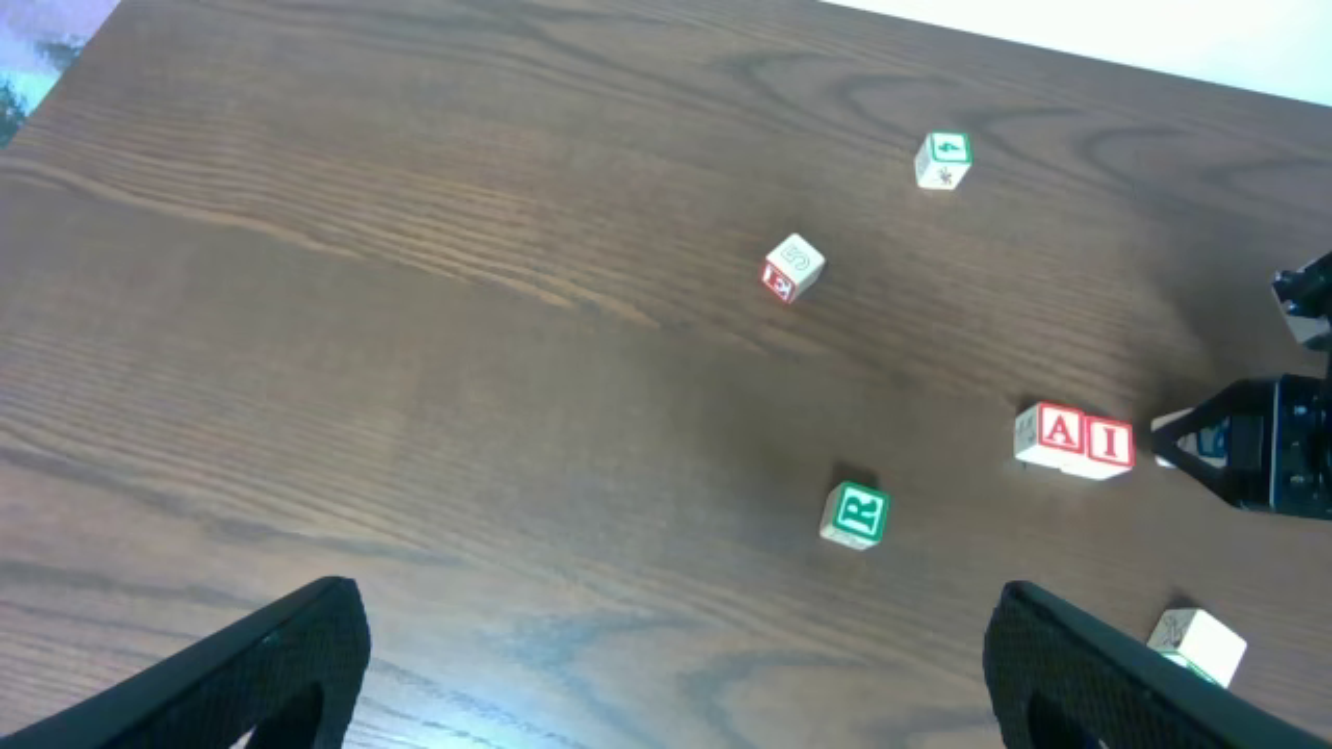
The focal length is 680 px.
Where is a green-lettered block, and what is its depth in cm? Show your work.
Pixel: (858, 506)
Edges: (824, 508), (885, 523)
Size in pixels = sqrt((885 - 824)^2 + (523 - 508)^2) = 63 px
Actual size: about 3.5 cm
Distance from the camera = focal length * actual size / size in pixels = 680 * 3.5 / 63 = 37.8 cm
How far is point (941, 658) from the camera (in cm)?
39.4
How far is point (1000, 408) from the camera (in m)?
0.454
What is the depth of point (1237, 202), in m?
0.526
